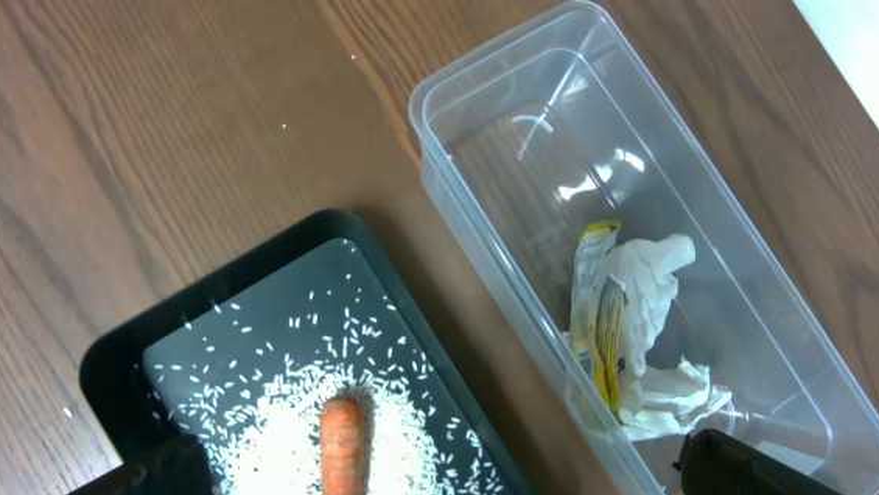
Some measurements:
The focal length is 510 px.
Prompt: What's the forward offset of the carrot @ (343, 435) from the fingertips along the tool axis in centimeters? Number only.
Response: 17

Prompt: How far does the TCP still need to travel forward to reach the level of the black tray @ (119, 382) in centimeters? Number only.
Response: 18

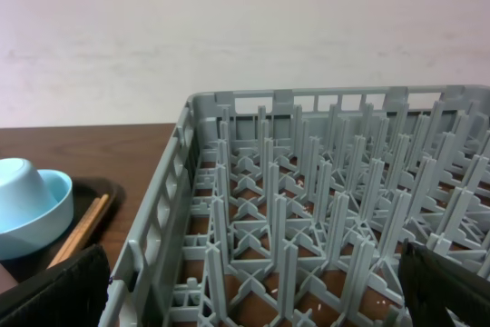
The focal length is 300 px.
Prompt: What's the forward offset of the blue plate @ (11, 244) from the fingertips along the tool axis in centimeters? Number only.
Response: 16

Prompt: How far does the TCP still need to travel forward to reach the level of the white cup @ (11, 198) in centimeters? Number only.
Response: 17

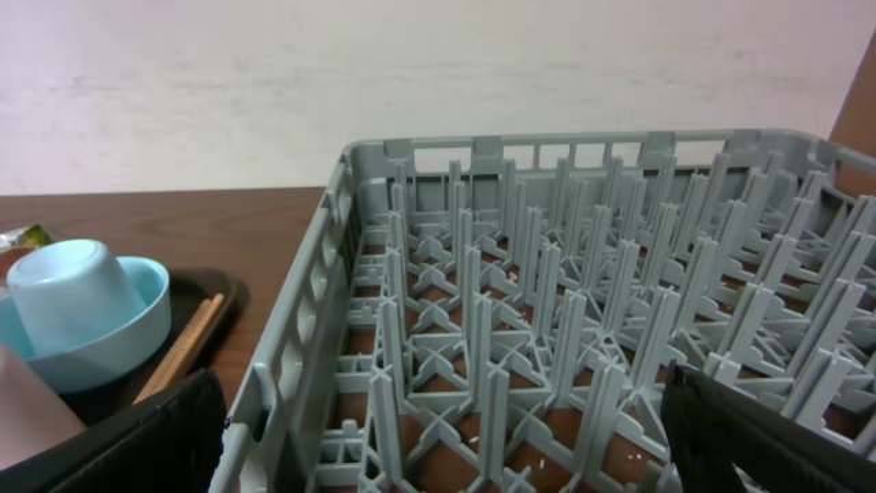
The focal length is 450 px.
Prompt: What's the forward offset of the white cup @ (77, 300) from the fingertips along the tool axis in centimeters? Number only.
Response: 17

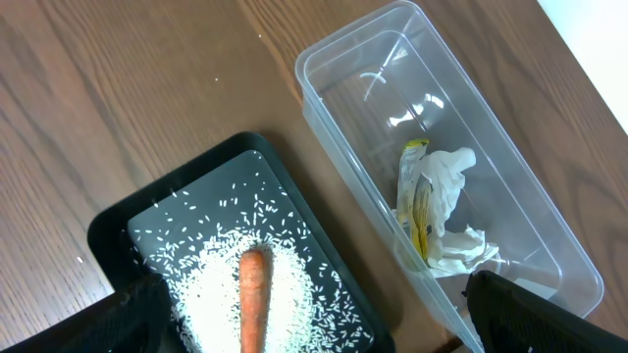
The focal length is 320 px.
Prompt: What's the forward offset of the black tray @ (112, 239) from the fingertips along the tool axis in centimeters? Number only.
Response: 18

